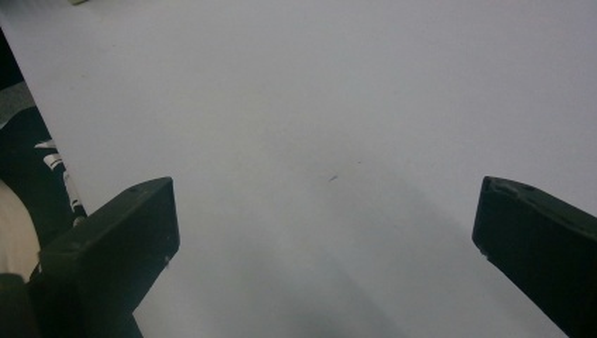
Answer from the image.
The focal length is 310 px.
[request] Please report how much more distance separates the camera from the spot at (479, 95) than from the spot at (209, 247). Reply in plain English.
[reply] Relative to the spot at (209, 247), the spot at (479, 95) is further back by 4.9 cm.
[request] Is the spot at (508, 293) nearer to the camera than the spot at (441, 140), or the other way round? Reply in plain English.
[reply] From the camera's viewpoint, the closer of the spot at (441, 140) and the spot at (508, 293) is the spot at (508, 293).
[request] Say the depth of the spot at (221, 213). Reply in plain English.
[reply] The image puts the spot at (221, 213) at a depth of 17.1 cm.
[request] Compute the depth of the spot at (306, 289) in camera coordinates. Reply in plain English.
[reply] The estimated depth of the spot at (306, 289) from the camera is 14.4 cm.
[request] Give me the depth of the spot at (307, 95). Reply in plain English.
[reply] In this image, the depth of the spot at (307, 95) is roughly 22.2 cm.
